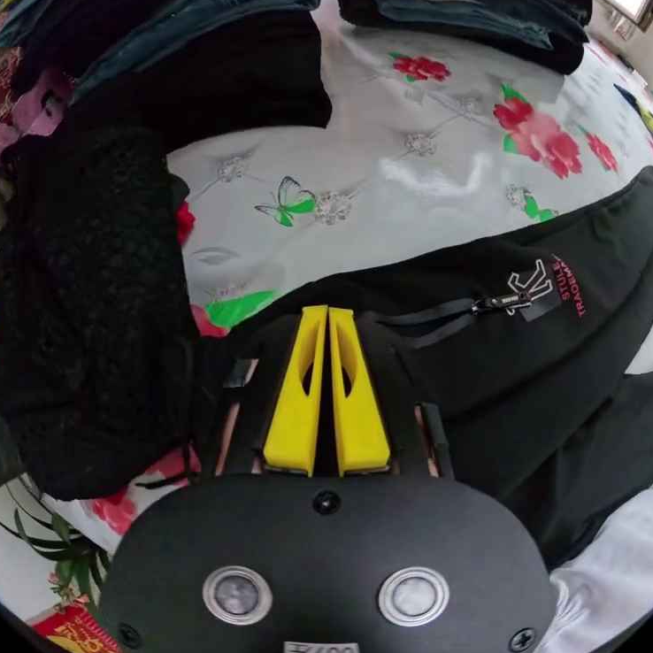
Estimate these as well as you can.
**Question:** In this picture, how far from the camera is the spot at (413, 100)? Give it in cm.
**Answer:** 20.7

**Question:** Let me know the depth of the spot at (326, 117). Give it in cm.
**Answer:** 20.5

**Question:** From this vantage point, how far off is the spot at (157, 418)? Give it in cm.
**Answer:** 15.2

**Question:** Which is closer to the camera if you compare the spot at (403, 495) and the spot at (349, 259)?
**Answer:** spot at (403, 495)

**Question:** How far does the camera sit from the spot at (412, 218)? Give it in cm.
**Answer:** 19.5

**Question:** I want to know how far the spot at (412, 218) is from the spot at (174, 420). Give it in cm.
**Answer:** 25.5

